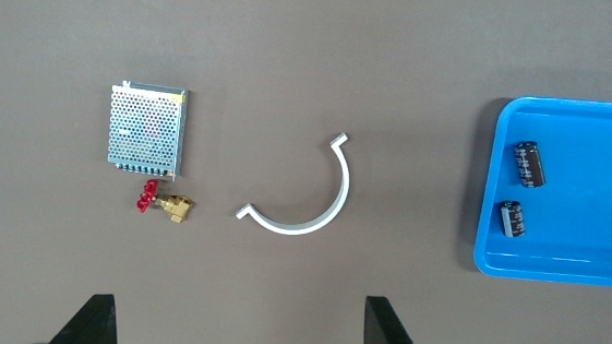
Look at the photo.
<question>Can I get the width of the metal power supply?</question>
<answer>Around 104 millimetres across.</answer>
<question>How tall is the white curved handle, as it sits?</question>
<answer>It stands 22 millimetres high.</answer>
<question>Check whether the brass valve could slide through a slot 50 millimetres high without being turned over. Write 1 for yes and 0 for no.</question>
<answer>1</answer>
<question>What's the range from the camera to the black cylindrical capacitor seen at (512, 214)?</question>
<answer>The depth is 601 millimetres.</answer>
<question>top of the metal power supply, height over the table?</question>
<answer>It reaches 37 millimetres.</answer>
